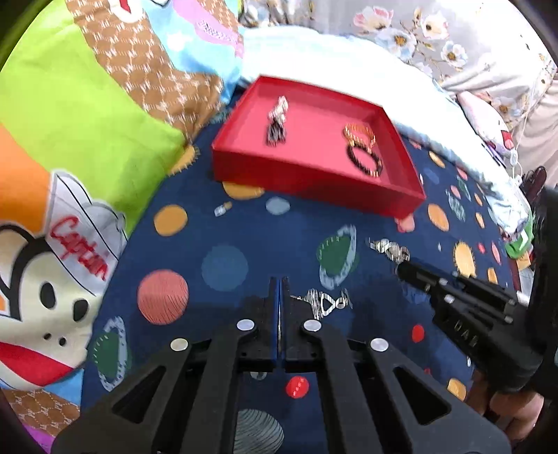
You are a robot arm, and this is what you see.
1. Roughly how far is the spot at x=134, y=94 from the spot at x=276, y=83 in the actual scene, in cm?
Around 24.7 cm.
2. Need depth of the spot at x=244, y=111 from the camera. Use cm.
27.8 cm or so.
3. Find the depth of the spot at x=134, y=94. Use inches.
It's roughly 6.8 in from the lens.
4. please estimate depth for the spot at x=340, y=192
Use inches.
The depth is 8.6 in.
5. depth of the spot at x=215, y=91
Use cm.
26.8 cm, roughly.
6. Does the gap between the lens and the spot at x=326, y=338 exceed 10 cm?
No.
